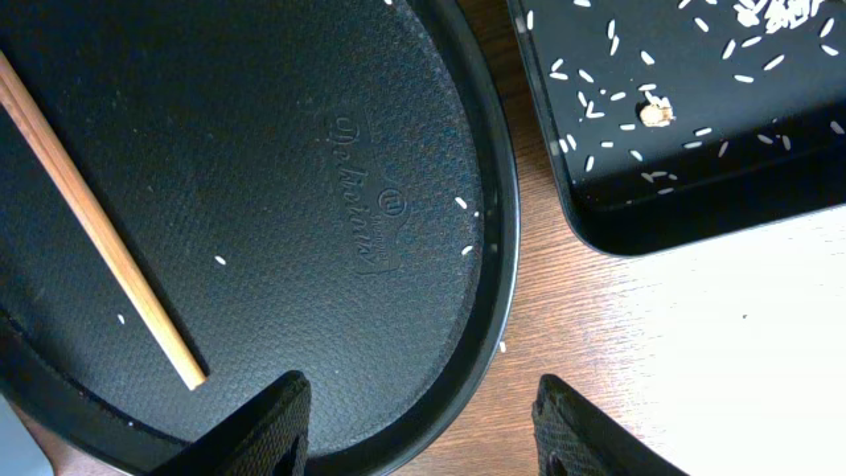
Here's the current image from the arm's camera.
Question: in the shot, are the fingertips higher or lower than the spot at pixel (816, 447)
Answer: higher

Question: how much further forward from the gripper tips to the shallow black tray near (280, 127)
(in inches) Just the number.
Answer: 5.6

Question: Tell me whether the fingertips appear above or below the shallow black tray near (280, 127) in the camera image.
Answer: below

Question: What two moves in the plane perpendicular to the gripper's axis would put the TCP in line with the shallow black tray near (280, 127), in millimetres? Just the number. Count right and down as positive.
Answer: [-69, -32]

